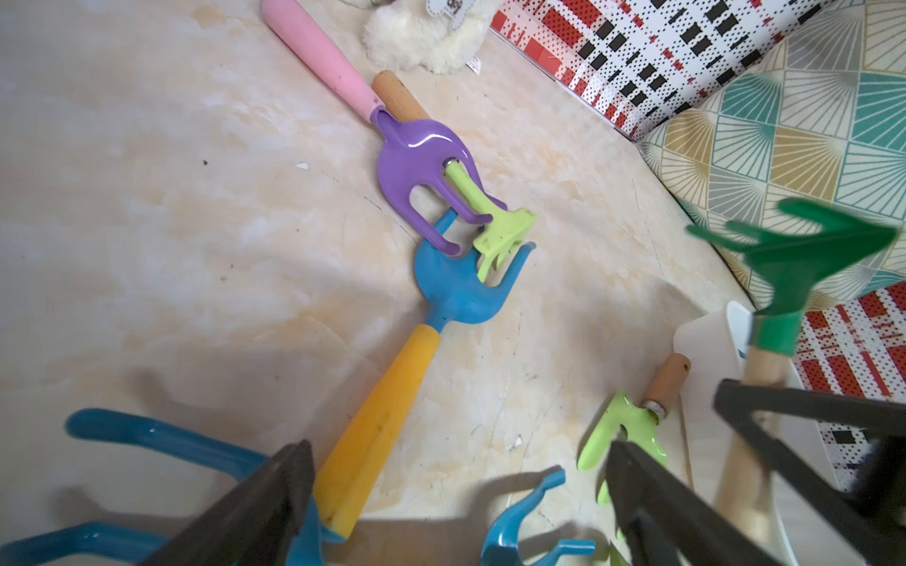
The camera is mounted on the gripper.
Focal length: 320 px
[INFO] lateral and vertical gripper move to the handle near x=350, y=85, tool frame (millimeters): left by 75, up by 101
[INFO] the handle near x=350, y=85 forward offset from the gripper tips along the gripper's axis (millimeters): 194
